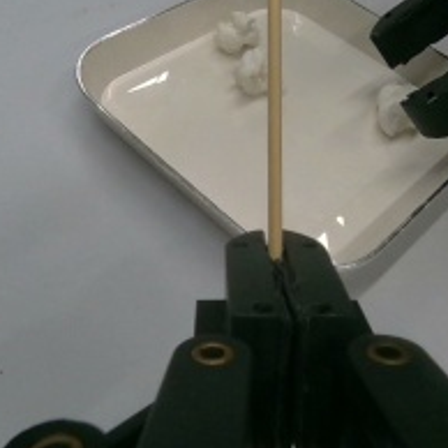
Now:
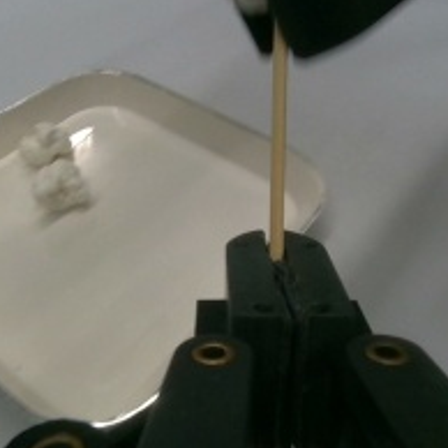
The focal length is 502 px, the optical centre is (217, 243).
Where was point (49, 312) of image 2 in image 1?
[250, 180]
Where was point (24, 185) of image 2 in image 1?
[216, 67]
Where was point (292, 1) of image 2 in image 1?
moved
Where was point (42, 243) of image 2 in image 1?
[238, 121]
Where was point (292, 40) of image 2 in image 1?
moved
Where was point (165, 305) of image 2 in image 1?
[352, 192]
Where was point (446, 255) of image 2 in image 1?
out of view
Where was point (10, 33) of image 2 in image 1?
out of view
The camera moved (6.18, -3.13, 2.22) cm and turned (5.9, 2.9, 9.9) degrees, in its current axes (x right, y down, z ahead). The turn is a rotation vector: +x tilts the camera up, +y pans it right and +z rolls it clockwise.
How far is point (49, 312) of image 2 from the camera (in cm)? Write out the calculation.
In image 1: (250, 180)
Lens distortion: small
Corrected for the turn = (250, 180) rotated by (-5.9, -2.9, -9.9) degrees = (218, 229)
Parallax in x = 218 − 49 = 169 px
Pixels from centre = 218 − 217 = 1 px
Depth = (focal length × move right − pixels from centre × move ahead) / parallax = (502 × 6.18 − 1 × 2.22) / 169 = (3102.36 − 2.22) / 169 = 3100.14 / 169 = 18.3 cm
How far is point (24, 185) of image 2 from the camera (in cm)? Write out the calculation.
In image 1: (216, 67)
Lens distortion: small
Corrected for the turn = (216, 67) rotated by (-5.9, -2.9, -9.9) degrees = (166, 127)
Parallax in x = 166 − 24 = 142 px
Pixels from centre = 166 − 217 = -51 px
Depth = (focal length × move right − pixels from centre × move ahead) / parallax = (502 × 6.18 − (-51) × 2.22) / 142 = (3102.36 − (-113.22)) / 142 = 3215.58 / 142 = 22.6 cm
